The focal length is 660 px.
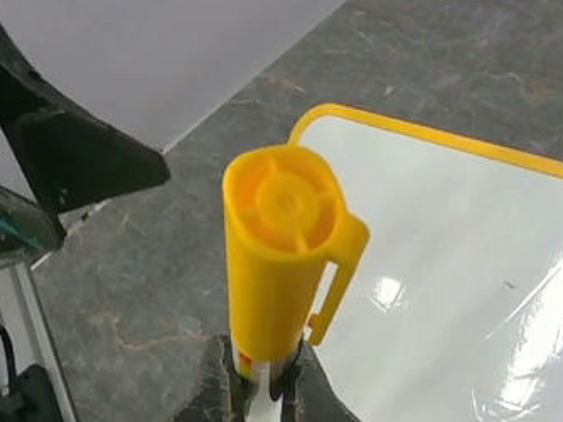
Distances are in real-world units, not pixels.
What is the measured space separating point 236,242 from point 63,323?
56.4 centimetres

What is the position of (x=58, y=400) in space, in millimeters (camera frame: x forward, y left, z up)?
(539, 188, -159)

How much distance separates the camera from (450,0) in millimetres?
617

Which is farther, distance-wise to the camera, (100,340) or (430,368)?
(100,340)

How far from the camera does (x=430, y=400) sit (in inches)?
10.26

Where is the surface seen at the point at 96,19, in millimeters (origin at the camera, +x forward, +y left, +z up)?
(665, 181, 187)

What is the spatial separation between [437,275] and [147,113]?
533 mm

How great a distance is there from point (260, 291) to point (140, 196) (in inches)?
23.26

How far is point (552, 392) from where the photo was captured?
0.23 meters

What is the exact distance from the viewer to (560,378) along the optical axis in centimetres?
23.0

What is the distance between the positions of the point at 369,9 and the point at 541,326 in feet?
1.61

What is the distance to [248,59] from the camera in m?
0.74

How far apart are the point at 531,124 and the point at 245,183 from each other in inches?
17.90

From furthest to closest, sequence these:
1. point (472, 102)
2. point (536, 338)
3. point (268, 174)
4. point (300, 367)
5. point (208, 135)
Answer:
point (208, 135) → point (472, 102) → point (536, 338) → point (300, 367) → point (268, 174)

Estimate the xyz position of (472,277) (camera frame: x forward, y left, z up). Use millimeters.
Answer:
(259, -75, -26)

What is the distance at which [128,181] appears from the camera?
0.981ft

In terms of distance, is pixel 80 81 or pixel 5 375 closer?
pixel 5 375

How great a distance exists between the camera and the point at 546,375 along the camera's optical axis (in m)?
0.23

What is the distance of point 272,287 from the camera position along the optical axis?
0.09 metres

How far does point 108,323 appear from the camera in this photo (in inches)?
22.49

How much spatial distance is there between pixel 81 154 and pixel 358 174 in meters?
0.13

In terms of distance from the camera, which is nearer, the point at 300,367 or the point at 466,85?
the point at 300,367

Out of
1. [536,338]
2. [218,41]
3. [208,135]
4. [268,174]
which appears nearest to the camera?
[268,174]
